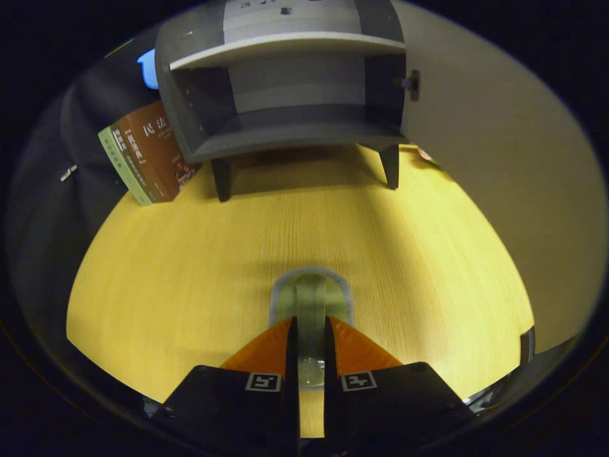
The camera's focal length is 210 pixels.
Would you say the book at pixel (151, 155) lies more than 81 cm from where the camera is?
no
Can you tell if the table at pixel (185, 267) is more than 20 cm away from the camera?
yes
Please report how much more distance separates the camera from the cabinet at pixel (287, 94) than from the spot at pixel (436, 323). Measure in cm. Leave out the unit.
23.0
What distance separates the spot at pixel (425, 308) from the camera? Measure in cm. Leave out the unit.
21.5
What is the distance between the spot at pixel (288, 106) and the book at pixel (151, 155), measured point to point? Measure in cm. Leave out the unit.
35.4
